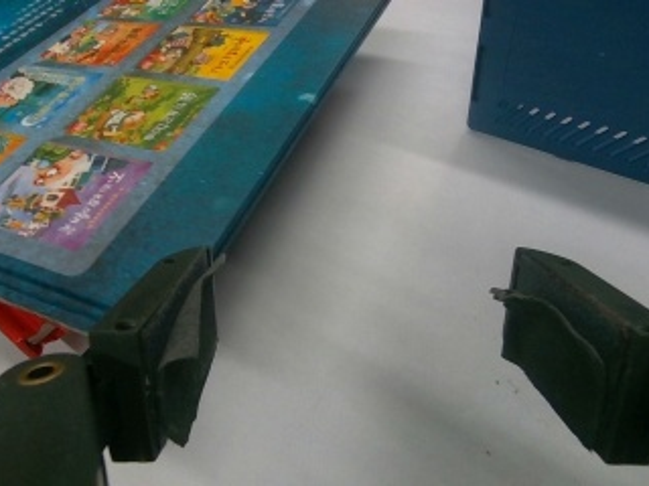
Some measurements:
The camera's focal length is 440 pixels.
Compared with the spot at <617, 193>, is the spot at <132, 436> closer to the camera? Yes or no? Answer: yes
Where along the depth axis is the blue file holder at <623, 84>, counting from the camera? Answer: 151 mm
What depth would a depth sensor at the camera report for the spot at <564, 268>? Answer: 84 mm
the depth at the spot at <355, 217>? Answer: 183 mm
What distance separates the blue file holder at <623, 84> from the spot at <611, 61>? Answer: 9 mm
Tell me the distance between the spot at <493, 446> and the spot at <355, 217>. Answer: 96 mm
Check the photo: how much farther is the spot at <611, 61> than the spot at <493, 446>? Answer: 23 mm
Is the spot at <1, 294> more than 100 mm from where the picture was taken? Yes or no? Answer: yes
